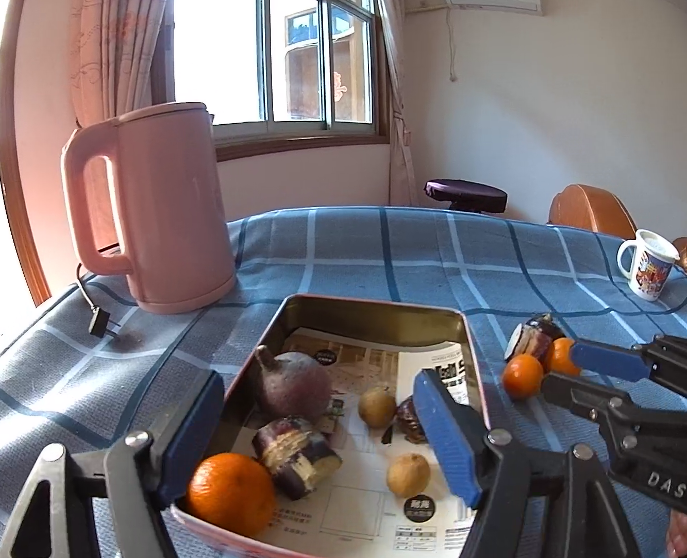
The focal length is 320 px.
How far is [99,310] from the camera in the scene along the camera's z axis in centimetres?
25.1

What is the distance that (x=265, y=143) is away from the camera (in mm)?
1278

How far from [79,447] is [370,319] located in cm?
25.5

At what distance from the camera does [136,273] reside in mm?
295

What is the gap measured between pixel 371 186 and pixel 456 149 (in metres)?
0.849

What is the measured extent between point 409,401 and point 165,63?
1232mm

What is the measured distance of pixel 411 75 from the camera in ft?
7.282

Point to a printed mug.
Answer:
(646,270)

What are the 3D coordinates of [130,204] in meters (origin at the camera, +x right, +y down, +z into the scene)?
(-0.216, -0.080, 0.263)

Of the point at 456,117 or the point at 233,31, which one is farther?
the point at 456,117

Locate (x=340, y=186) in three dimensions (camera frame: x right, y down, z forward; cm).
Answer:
(-1.4, -57.1, 188.6)

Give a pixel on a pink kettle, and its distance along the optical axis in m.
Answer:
[156,208], 0.277 m

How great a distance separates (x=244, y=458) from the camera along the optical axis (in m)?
0.129

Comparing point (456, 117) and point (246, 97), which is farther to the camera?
point (456, 117)

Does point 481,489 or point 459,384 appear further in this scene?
point 459,384

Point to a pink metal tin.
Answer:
(373,308)

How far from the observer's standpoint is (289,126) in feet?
4.865

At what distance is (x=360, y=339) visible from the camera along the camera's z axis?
0.278m

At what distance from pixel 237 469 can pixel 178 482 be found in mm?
64

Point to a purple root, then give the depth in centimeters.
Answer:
(293,386), 17.6 centimeters

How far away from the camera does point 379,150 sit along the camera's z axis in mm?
2201
